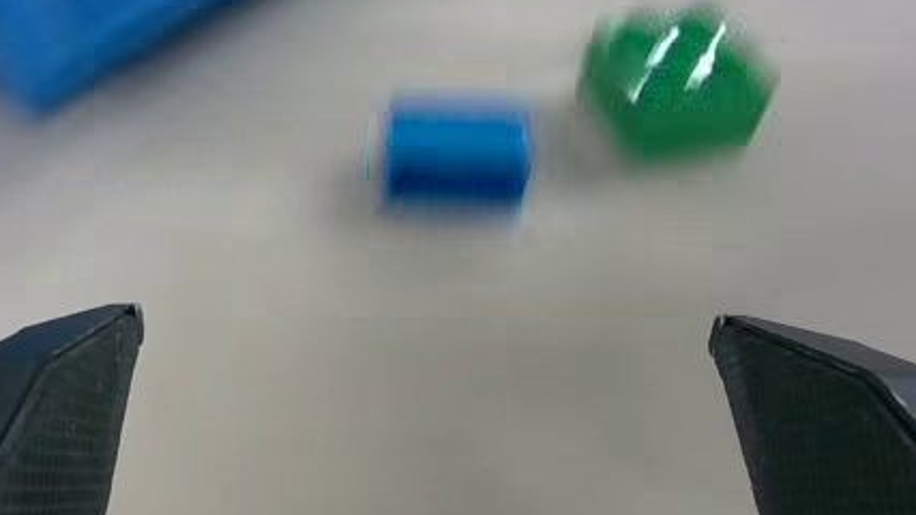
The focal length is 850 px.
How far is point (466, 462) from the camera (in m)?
0.13
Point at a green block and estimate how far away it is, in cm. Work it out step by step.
Location: (681, 89)
Edges: (585, 96), (767, 65)
Span in pixels = √((767 − 585)² + (96 − 65)²) = 185 px
Real span ≈ 4.1 cm
Distance from the camera = focal length × real span ÷ span in pixels = 850 × 4.1 ÷ 185 = 18.8 cm
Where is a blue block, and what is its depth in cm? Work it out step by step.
Location: (458, 149)
Edges: (385, 147), (531, 151)
Span in pixels = √((531 − 385)² + (151 − 147)²) = 146 px
Real span ≈ 3.0 cm
Distance from the camera = focal length × real span ÷ span in pixels = 850 × 3.0 ÷ 146 = 17.5 cm
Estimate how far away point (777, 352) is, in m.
0.09
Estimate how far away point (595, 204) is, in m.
0.18
